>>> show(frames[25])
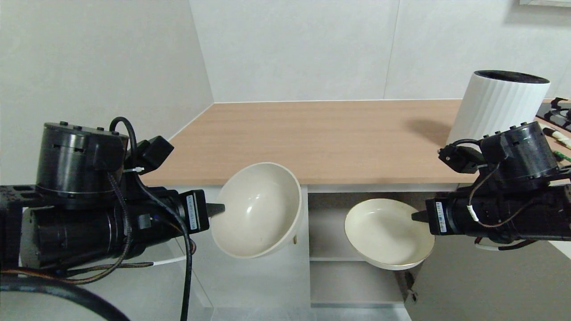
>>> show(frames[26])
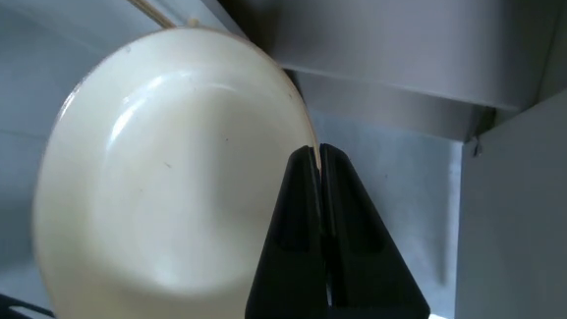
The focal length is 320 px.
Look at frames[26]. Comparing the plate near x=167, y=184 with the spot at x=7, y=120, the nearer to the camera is the plate near x=167, y=184.
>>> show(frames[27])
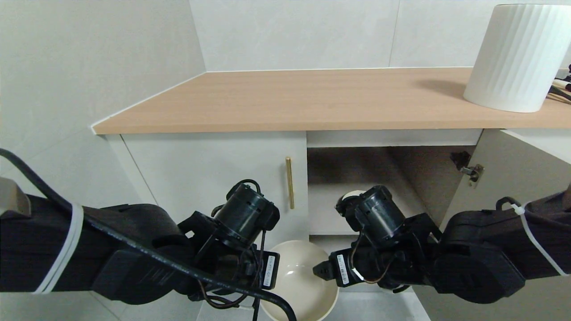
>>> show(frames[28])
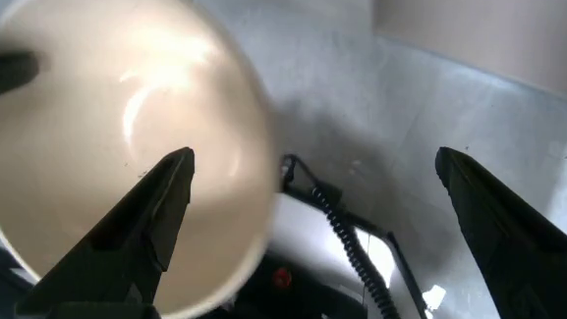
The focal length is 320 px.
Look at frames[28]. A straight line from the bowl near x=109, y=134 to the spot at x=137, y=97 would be 0.028 m long.
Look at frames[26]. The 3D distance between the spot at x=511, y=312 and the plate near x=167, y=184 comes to 0.434 m.
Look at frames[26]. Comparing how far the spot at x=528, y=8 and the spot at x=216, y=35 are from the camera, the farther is the spot at x=528, y=8.
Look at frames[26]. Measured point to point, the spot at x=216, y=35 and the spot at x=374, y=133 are 0.796 m apart.
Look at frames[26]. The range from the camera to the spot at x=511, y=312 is 0.379 m.
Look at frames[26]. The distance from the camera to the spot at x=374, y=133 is 0.893 m.
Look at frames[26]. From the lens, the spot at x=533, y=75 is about 0.452 m away.
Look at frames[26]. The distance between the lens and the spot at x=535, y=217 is 0.346 m.
